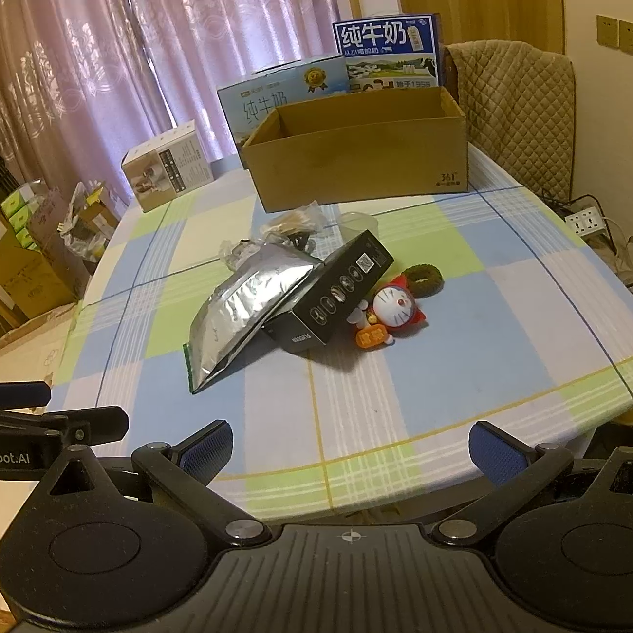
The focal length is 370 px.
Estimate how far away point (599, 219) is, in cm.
78.9
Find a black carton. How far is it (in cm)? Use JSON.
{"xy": [320, 304], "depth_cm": 32.2}
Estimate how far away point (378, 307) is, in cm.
35.2
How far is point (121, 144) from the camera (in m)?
1.319
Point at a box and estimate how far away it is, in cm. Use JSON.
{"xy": [399, 141], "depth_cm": 47.0}
